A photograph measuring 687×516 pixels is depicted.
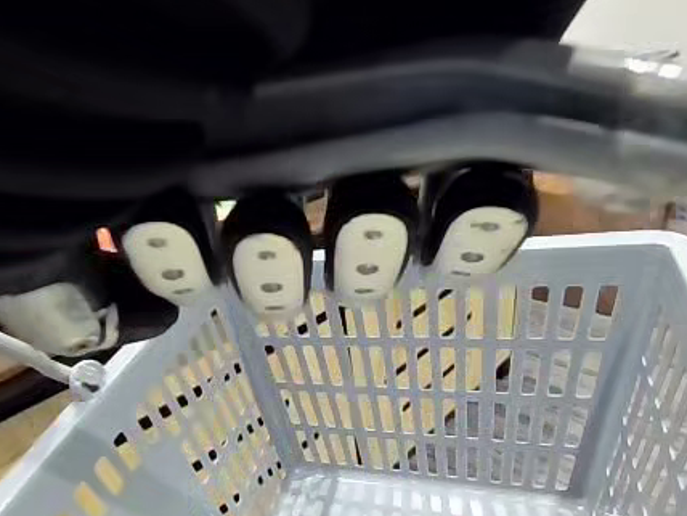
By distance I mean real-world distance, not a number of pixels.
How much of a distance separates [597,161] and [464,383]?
0.276m

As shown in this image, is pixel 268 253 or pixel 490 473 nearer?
pixel 268 253

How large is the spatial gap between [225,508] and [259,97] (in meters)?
0.292

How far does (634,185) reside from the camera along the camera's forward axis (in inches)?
2.76

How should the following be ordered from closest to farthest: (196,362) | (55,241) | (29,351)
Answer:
(55,241) → (29,351) → (196,362)

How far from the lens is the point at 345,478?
1.167ft

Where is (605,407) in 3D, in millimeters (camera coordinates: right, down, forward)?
(147, 86, 288)

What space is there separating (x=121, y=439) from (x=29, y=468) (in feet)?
0.163

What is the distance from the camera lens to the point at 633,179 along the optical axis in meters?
0.069

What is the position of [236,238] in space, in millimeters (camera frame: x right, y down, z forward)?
(-17, -3, 78)

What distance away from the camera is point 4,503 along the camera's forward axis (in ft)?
0.473

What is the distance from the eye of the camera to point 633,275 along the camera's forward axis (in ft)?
0.833

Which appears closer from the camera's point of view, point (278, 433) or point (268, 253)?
point (268, 253)

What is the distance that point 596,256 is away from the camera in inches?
10.10

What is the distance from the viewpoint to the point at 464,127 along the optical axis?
6.8cm

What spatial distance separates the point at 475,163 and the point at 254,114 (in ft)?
0.108

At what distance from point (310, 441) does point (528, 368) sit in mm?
162

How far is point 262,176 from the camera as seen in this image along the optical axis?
74 millimetres

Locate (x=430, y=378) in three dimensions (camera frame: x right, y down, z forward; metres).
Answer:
(0.059, 0.082, 0.332)

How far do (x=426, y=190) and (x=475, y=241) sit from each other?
0.012 metres

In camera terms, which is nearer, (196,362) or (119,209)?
(119,209)

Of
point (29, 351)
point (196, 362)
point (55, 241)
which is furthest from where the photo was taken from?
point (196, 362)

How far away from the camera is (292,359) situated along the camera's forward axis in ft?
1.068
